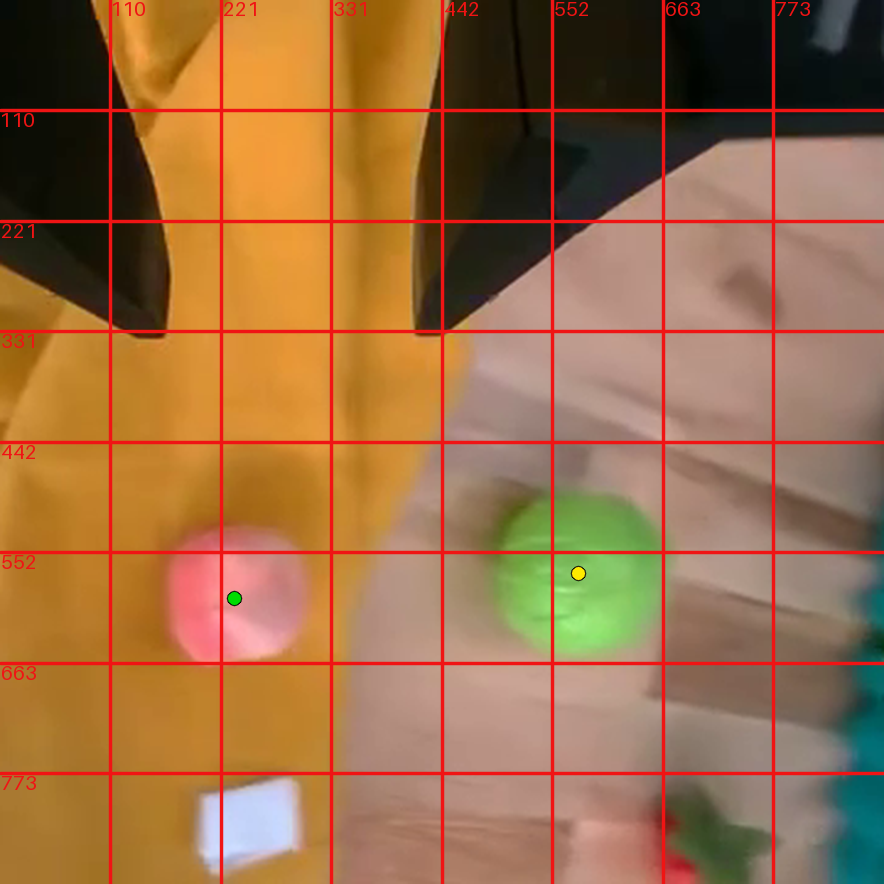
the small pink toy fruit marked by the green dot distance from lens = 17.2 centimeters
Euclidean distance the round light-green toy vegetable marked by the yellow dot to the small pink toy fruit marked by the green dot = 9.7 centimeters
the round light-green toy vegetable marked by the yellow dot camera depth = 21.6 centimeters
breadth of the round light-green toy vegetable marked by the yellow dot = 5.0 centimeters
